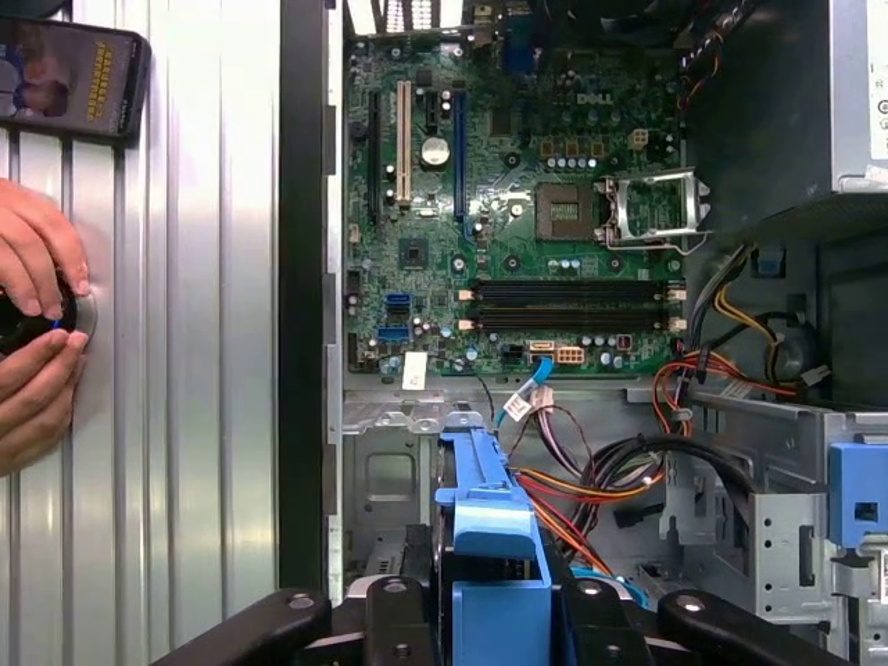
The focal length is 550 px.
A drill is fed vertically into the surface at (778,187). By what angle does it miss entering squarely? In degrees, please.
90

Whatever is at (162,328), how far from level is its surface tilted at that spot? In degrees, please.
0

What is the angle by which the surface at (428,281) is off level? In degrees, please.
2

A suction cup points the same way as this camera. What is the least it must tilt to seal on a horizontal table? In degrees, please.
1

